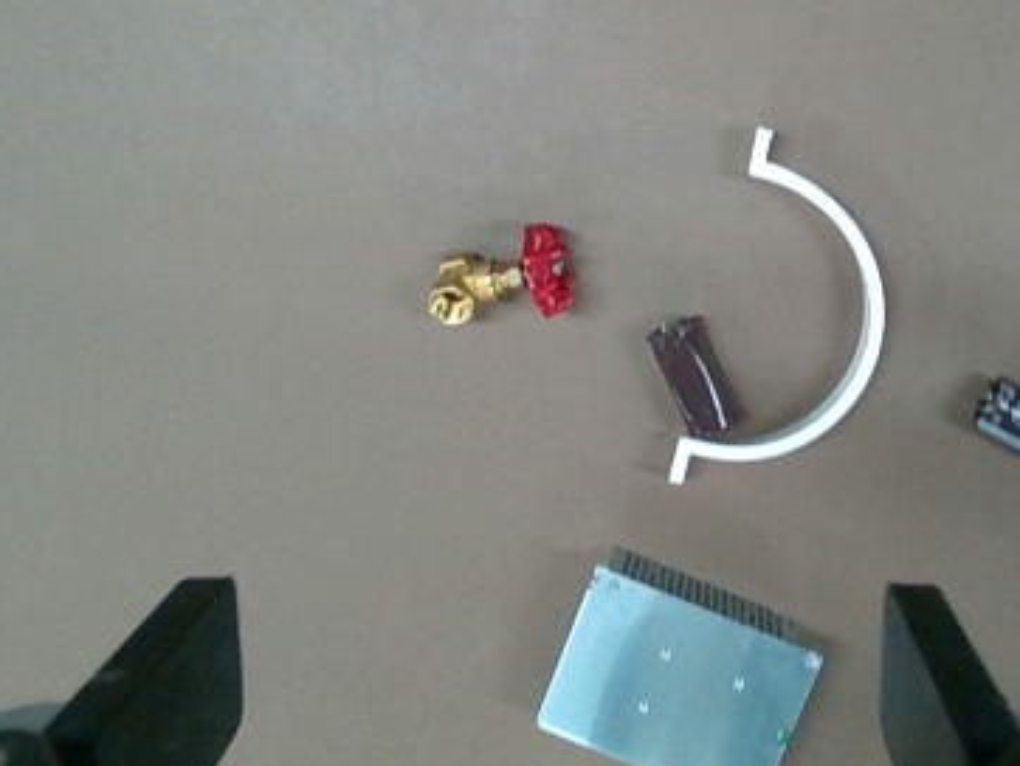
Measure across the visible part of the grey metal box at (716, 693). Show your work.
True size ≈ 13.1 cm
Opposite edges: (569, 633), (796, 726)
Size in pixels = √((796 - 569)² + (726 - 633)²) = 245 px
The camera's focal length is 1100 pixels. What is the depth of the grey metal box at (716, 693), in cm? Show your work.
Distance = focal length × true size / size in pixels = 1100 × 13.1 / 245 = 58.8 cm
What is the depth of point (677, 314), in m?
0.611
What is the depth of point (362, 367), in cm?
62.8
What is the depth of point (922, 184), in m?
0.595
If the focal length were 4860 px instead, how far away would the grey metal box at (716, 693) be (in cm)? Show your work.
Distance = focal length × true size / size in pixels = 4860 × 13.1 / 245 = 259.9 cm
